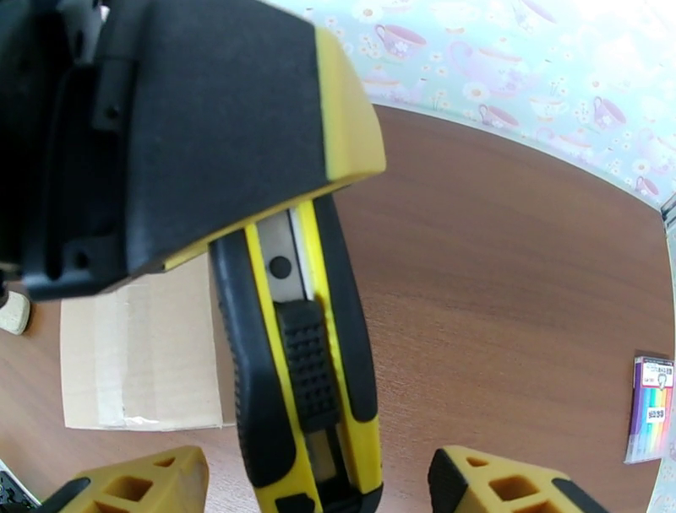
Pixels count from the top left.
Operator: Give me the side offset to the yellow-and-black box cutter seen at (296, 363), measured from the fingertips. Reply in plain English.
Robot: Maybe 0.4in left.
Operator: Compute the depth of the yellow-and-black box cutter seen at (296, 363) in camera coordinates. Reply in plain English.
Robot: Approximately 3.1in.
